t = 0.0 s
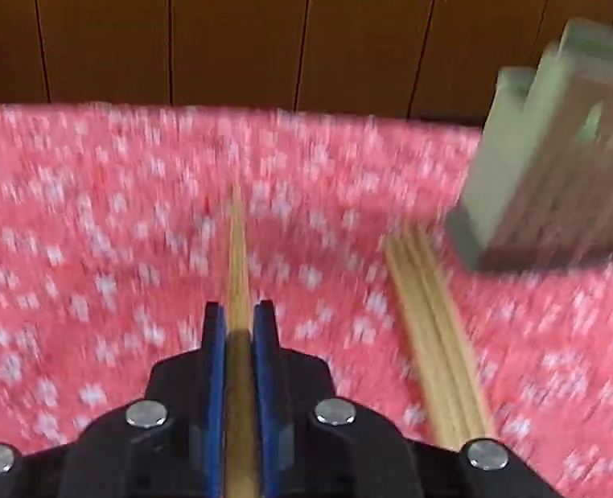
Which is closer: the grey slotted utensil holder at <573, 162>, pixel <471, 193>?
the grey slotted utensil holder at <573, 162>
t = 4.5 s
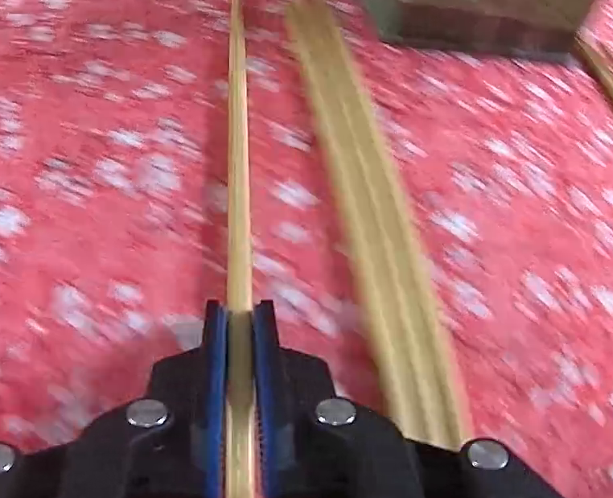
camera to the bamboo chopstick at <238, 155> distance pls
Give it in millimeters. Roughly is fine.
158mm
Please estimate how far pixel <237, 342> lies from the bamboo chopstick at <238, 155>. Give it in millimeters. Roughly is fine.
65mm
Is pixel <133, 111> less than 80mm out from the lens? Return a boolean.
false
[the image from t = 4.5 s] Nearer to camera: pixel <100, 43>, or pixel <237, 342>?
pixel <237, 342>
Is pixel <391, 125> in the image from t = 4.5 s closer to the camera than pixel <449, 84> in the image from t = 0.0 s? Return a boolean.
true
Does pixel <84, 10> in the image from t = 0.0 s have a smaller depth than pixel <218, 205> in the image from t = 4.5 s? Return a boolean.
false
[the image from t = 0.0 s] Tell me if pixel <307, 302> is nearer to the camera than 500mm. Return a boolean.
true
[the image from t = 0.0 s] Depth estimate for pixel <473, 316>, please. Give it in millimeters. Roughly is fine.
271mm
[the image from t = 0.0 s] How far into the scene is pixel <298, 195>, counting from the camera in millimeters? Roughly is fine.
321mm
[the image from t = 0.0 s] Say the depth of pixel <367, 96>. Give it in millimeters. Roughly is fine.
1511mm
